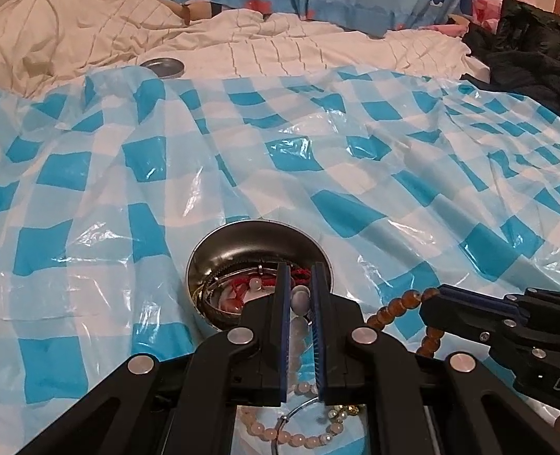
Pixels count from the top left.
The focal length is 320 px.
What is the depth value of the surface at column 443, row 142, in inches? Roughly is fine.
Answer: around 16 inches
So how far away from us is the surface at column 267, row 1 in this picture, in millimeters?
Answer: around 862 millimeters
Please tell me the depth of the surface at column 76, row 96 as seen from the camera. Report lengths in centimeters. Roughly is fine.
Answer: around 42 centimeters
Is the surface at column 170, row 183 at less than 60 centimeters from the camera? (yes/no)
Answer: yes
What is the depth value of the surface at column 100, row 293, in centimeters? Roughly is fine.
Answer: around 22 centimeters
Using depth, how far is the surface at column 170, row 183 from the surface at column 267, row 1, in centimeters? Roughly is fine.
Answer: around 88 centimeters
